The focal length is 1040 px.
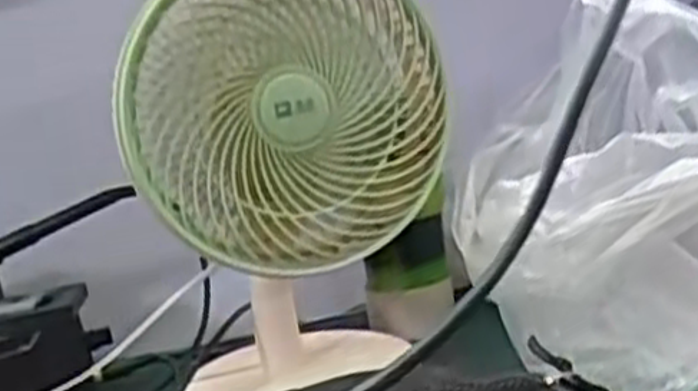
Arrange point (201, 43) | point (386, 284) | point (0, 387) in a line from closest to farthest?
point (201, 43) < point (0, 387) < point (386, 284)

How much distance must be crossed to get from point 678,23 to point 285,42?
0.29 metres

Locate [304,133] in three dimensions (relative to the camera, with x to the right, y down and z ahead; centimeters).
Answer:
(-3.0, -4.2, 71.9)

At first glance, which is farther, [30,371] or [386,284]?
[386,284]

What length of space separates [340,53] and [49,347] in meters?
0.34

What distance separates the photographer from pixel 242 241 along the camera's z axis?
2.583 ft

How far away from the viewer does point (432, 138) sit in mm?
746

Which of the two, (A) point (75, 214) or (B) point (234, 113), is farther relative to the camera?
(A) point (75, 214)

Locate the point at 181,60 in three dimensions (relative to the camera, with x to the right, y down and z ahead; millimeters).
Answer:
(-111, -89, 698)

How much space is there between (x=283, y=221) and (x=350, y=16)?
16.1 cm

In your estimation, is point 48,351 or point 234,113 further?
point 48,351

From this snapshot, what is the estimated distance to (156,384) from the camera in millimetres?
872

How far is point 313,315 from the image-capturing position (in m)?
1.03

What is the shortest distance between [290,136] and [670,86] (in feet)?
0.94

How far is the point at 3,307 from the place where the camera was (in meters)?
0.84

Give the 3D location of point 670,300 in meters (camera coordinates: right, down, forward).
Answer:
(0.249, 0.081, 0.796)

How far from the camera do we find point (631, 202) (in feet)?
2.35

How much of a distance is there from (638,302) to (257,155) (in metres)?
0.31

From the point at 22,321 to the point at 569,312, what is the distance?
1.412ft

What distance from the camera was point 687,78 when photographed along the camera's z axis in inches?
30.14

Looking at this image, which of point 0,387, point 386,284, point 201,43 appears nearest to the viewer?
point 201,43

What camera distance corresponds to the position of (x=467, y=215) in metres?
0.80

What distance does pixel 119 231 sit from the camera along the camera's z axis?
90.5cm
